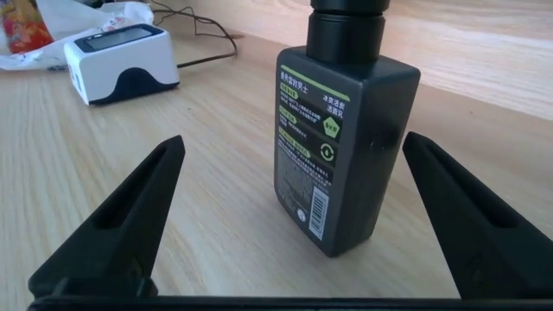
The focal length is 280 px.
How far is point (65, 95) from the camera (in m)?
0.35
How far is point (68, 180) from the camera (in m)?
0.21
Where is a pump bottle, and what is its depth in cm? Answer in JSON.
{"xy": [343, 148], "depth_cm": 11.7}
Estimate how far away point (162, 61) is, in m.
0.35
